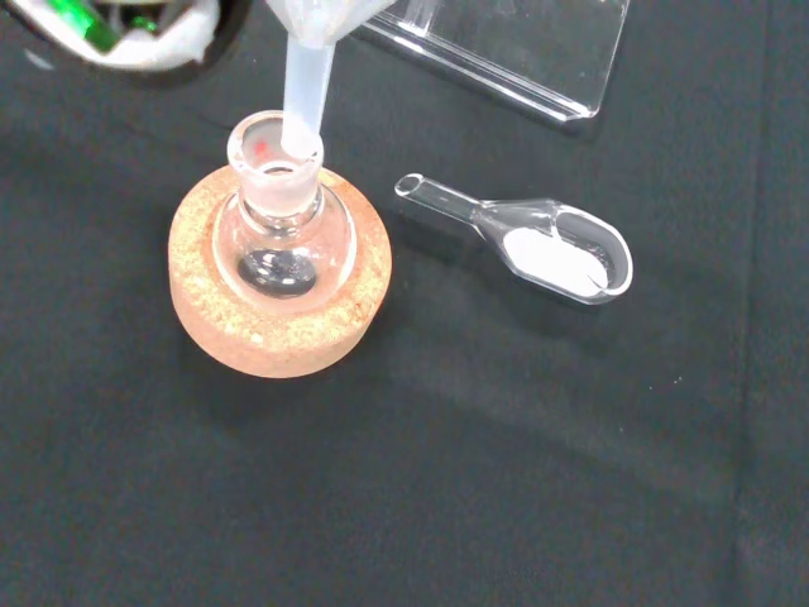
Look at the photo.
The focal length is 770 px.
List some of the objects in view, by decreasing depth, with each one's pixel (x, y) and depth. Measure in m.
- clear plastic tray: [553, 60]; 0.388 m
- white powder: [553, 261]; 0.327 m
- glass weighing funnel: [564, 249]; 0.326 m
- glass round-bottom flask: [285, 242]; 0.255 m

